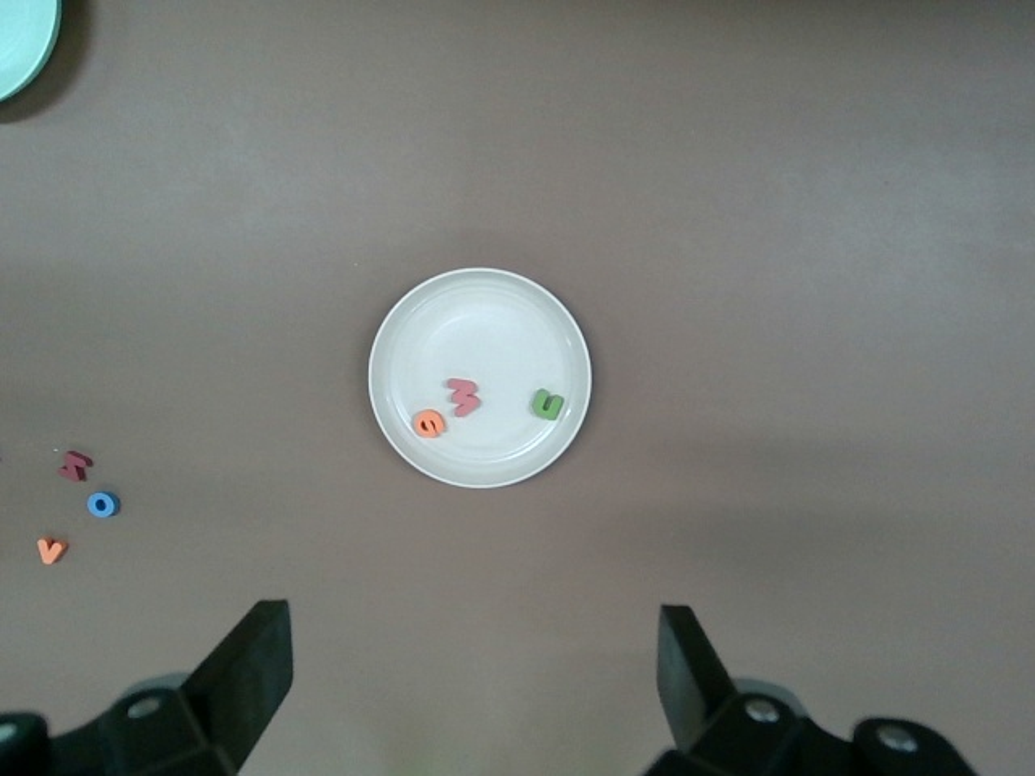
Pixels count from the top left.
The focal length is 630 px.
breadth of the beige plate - 201 millimeters.
